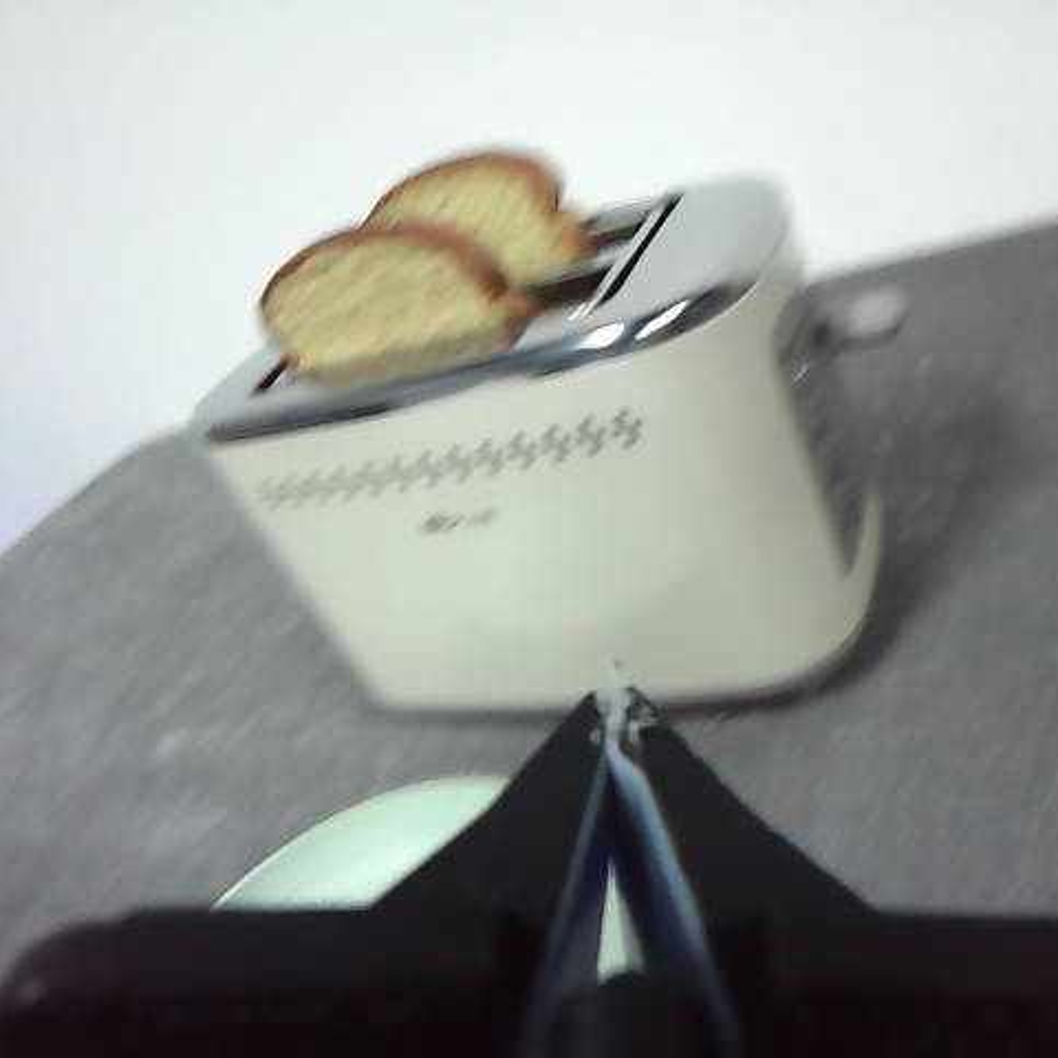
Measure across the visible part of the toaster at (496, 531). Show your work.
True size ≈ 24.3 cm
Edges: (310, 608), (838, 390)
Apparent size = √((838 − 310)² + (608 − 390)²) = 571 px
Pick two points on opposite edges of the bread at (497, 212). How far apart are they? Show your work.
True size ≈ 8.4 cm
Edges: (408, 177), (591, 249)
Apparent size = √((591 − 408)² + (249 − 177)²) = 197 px
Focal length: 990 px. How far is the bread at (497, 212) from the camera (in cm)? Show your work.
Depth = focal length × true size ÷ apparent size = 990 × 8.4 ÷ 197 = 42.2 cm
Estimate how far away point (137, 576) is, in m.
0.774
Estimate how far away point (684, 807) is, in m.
0.097
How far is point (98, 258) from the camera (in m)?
0.939
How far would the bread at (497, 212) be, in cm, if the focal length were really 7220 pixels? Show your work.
Depth = focal length × true size ÷ apparent size = 7220 × 8.4 ÷ 197 = 307.9 cm
